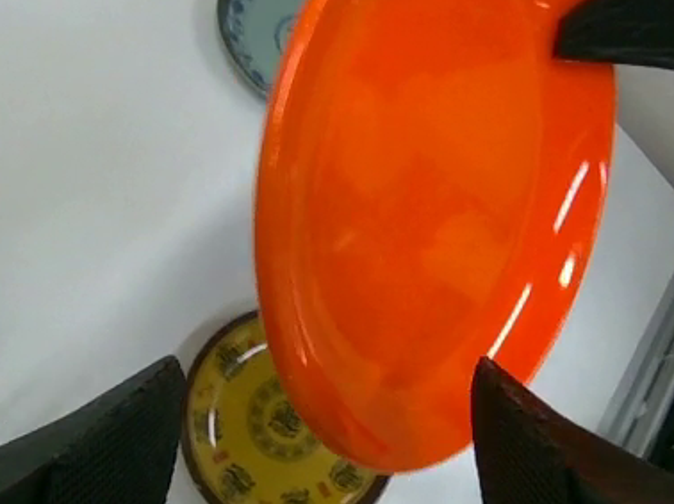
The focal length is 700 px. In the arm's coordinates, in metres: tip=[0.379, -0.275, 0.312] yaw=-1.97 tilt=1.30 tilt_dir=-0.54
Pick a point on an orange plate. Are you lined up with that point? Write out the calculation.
Orange plate: at (435, 150)
Spot straight below the gripper: (322, 367)
Gap right in the picture ≈ 0.032 m
Gap up in the picture ≈ 0.066 m
Picture right, in the arm's axes = (cos(yaw), sin(yaw)) = (cos(-1.97), sin(-1.97)) = (-0.389, -0.921)
Picture up, in the arm's axes = (-sin(yaw), cos(yaw)) = (0.921, -0.389)
Move = gap right * picture right + gap up * picture up = 0.032 * (-0.389, -0.921) + 0.066 * (0.921, -0.389) = (0.048, -0.055) m
Goal = tip + move = (0.379, -0.275) + (0.048, -0.055) = (0.427, -0.330) m
Distance to move = sqrt(0.048^2 + (-0.055)^2) = 0.073 m
Lined up (within 0.02 m)? 0.073 >= 0.02, so no
